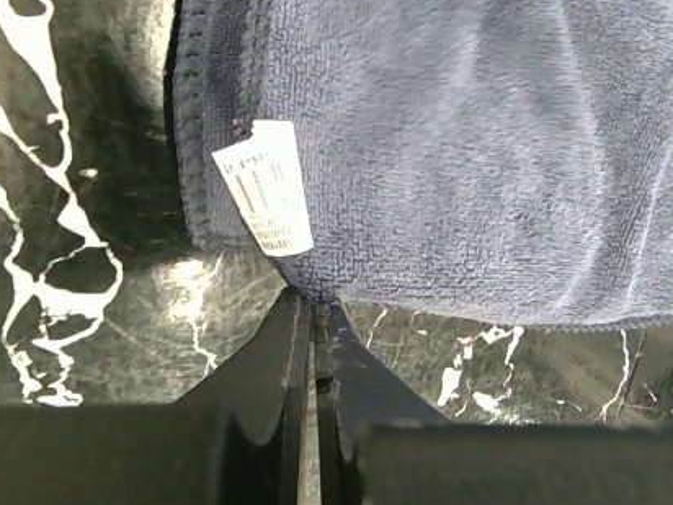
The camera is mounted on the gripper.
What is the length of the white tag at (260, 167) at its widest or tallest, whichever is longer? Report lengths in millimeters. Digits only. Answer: 27
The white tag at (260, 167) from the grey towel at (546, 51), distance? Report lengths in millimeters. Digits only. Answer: 86
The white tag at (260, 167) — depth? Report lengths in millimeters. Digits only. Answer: 132
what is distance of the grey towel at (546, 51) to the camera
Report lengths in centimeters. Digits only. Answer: 16.6
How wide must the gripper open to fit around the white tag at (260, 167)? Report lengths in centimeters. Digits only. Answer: 1.6
